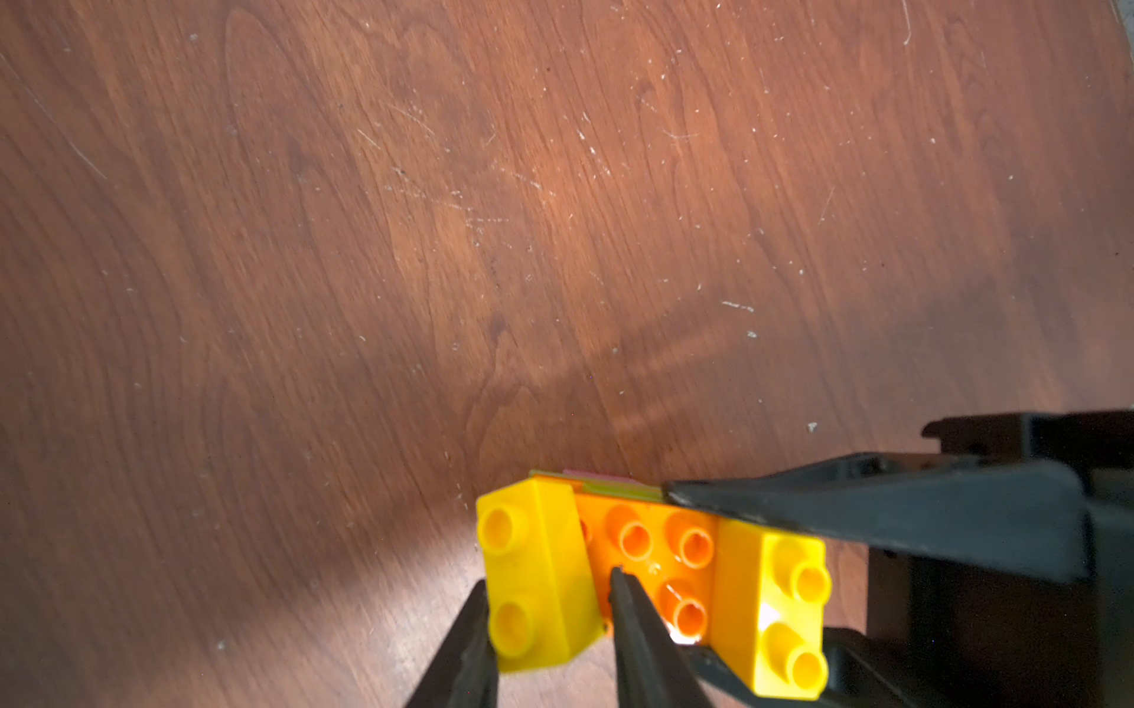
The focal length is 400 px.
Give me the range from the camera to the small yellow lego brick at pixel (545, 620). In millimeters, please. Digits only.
72

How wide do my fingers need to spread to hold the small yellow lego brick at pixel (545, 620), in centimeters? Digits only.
2.2

